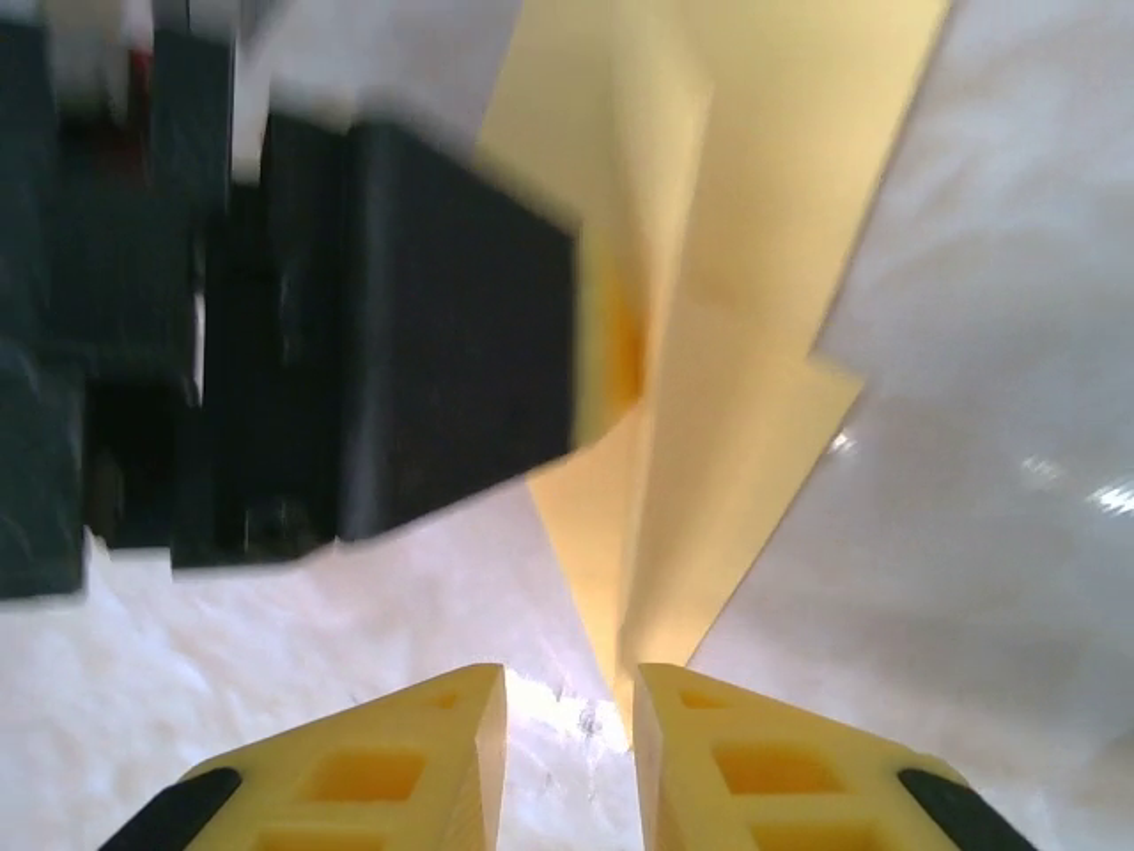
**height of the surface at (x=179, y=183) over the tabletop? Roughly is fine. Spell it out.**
ten centimetres

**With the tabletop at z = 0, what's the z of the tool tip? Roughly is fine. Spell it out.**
six centimetres

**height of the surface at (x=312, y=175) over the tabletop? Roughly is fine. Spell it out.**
eight centimetres

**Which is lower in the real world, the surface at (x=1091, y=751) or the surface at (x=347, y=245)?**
the surface at (x=1091, y=751)

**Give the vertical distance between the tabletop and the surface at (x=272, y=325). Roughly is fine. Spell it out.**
nine centimetres

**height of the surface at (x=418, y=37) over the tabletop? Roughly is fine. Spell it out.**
zero centimetres

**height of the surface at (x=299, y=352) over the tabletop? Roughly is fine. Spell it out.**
eight centimetres

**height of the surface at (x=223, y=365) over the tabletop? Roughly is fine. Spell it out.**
nine centimetres

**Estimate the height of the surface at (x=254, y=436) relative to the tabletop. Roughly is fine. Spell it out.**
nine centimetres

